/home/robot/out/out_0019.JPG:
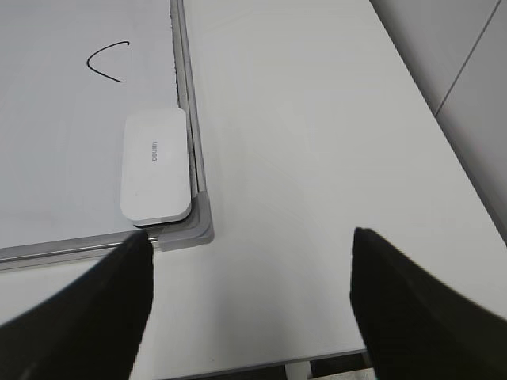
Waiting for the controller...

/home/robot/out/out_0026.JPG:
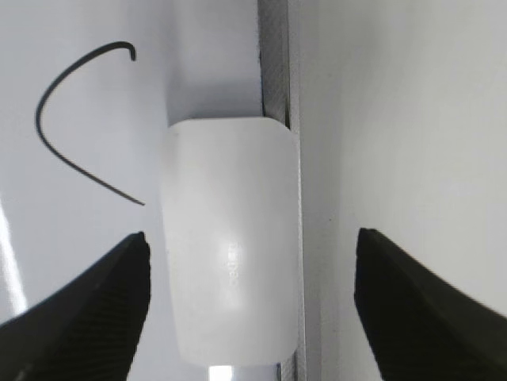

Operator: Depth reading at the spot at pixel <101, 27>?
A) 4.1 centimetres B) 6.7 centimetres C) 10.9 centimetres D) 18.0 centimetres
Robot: D)
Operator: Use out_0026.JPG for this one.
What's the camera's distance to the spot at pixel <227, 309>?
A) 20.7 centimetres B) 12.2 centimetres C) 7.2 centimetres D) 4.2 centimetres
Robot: A)
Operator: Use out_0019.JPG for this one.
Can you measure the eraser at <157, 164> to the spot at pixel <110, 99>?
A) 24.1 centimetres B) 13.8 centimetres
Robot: B)
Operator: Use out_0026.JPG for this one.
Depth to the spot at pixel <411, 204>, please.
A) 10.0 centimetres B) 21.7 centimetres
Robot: B)
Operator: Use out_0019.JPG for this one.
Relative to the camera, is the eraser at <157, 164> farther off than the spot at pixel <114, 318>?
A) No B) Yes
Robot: B)
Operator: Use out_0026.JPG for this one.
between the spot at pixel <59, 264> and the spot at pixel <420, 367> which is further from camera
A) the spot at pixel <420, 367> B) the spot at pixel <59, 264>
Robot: B)
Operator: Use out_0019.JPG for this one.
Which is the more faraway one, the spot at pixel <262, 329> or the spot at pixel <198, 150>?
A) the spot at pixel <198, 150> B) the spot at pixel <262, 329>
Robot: A)
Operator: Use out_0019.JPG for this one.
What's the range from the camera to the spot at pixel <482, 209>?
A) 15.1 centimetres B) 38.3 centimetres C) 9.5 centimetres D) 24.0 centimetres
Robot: B)
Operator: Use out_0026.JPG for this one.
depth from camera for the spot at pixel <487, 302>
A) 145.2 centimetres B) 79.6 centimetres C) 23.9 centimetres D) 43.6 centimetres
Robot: C)
